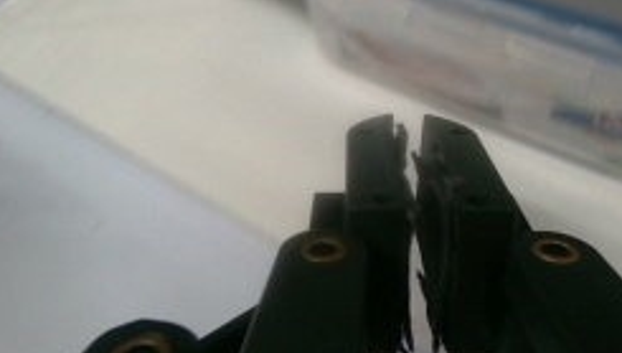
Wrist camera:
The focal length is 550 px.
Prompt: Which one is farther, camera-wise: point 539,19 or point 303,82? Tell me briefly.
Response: Comparing point 303,82 and point 539,19, the more distant object is point 303,82.

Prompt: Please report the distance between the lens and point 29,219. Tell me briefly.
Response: The depth of point 29,219 is 0.186 meters.

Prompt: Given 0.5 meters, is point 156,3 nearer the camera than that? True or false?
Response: True

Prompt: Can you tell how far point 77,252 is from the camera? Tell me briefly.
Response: In this image, the depth of point 77,252 is roughly 0.175 meters.

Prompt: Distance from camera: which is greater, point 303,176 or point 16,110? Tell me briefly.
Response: For point 303,176 versus point 16,110, the deeper object is point 16,110.

